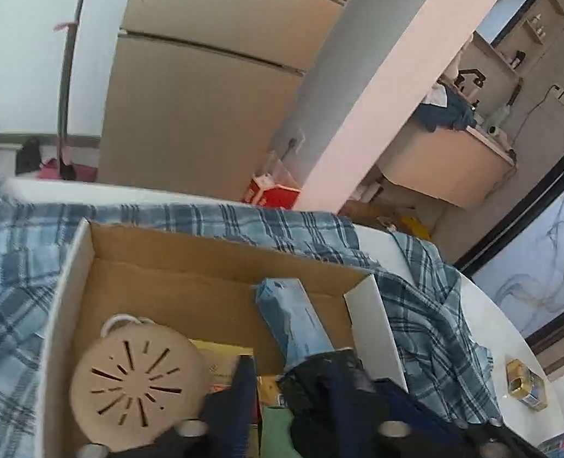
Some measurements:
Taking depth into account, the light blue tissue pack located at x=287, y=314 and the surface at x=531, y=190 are 1921 mm apart.
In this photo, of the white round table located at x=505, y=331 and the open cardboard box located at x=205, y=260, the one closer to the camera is the open cardboard box.
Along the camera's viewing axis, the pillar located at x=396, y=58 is 968 mm out.
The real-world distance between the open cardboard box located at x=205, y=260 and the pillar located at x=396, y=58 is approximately 1031 mm.
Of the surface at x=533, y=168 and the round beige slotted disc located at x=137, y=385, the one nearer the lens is the round beige slotted disc located at x=137, y=385.
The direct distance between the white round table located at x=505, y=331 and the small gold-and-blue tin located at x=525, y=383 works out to 117 mm.
